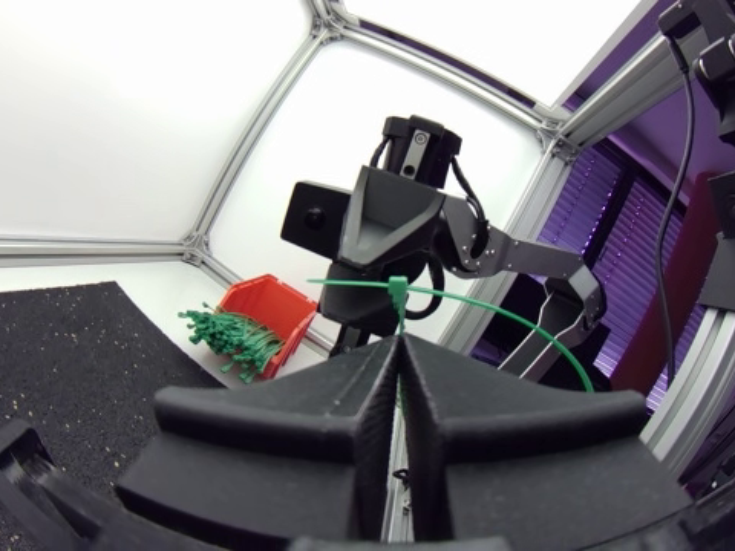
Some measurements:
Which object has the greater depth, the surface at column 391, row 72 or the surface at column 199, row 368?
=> the surface at column 391, row 72
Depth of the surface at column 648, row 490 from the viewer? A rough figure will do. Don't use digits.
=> twenty-four millimetres
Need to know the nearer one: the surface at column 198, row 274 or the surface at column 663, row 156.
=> the surface at column 198, row 274
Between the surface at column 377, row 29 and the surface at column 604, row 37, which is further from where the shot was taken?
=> the surface at column 377, row 29
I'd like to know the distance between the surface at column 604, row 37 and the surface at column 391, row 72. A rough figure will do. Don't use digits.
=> five hundred sixty-four millimetres
